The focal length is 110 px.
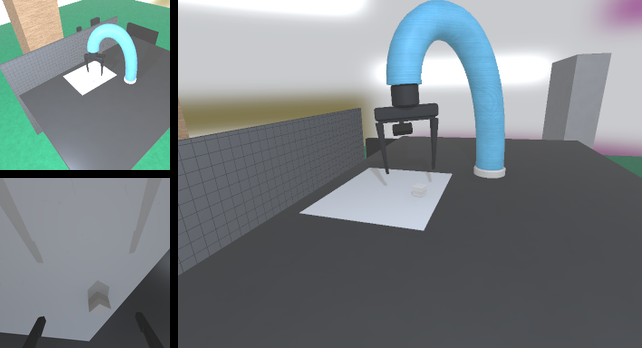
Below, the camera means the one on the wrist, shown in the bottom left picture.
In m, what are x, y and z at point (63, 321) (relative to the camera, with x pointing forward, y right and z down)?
(0.219, -0.044, 0.119)

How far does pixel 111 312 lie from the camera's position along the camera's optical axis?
21.2 centimetres

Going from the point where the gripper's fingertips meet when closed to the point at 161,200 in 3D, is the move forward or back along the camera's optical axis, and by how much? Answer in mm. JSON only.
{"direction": "back", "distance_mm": 18}

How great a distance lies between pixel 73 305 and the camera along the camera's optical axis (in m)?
0.195

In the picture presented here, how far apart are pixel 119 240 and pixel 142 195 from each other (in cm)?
5.0

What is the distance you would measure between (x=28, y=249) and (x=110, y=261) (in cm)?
10.6

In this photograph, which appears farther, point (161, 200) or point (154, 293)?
point (154, 293)

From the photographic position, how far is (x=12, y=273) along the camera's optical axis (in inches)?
5.97

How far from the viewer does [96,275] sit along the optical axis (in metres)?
0.160

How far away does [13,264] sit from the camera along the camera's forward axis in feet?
0.473

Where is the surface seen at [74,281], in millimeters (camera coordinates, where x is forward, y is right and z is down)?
(163, -15, 28)

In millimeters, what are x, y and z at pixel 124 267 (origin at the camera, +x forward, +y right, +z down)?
(154, 59, 7)

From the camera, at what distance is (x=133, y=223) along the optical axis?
12.0 cm

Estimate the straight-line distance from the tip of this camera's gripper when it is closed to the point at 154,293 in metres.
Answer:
0.138

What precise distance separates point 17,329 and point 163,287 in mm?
298

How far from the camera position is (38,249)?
134 millimetres

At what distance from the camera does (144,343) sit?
1.007 ft

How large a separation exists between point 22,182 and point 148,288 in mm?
222

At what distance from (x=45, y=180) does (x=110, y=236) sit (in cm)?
8.5

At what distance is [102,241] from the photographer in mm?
131

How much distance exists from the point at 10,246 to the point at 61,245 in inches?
2.35
